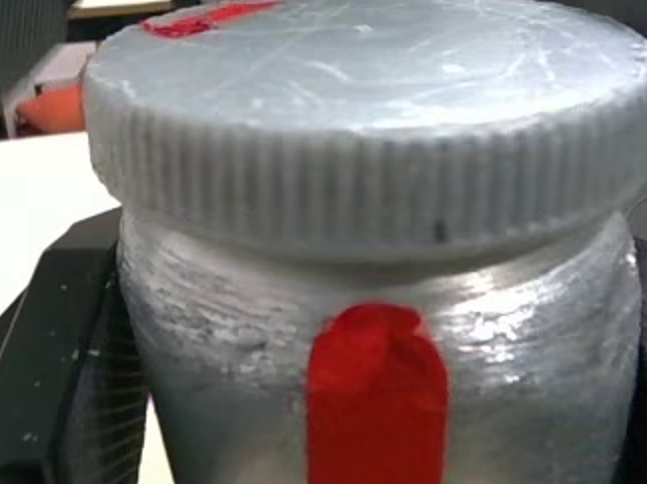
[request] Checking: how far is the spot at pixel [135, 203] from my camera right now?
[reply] 0.062 m
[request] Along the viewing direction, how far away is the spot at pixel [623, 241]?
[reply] 0.068 m
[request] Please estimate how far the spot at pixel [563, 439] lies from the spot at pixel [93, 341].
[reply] 0.040 m
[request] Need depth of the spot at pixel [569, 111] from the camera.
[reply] 0.056 m
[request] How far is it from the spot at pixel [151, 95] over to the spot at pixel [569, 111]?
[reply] 0.031 m
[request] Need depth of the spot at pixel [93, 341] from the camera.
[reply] 0.070 m
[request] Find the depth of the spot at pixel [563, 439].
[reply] 0.064 m
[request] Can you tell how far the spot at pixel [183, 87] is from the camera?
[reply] 0.061 m
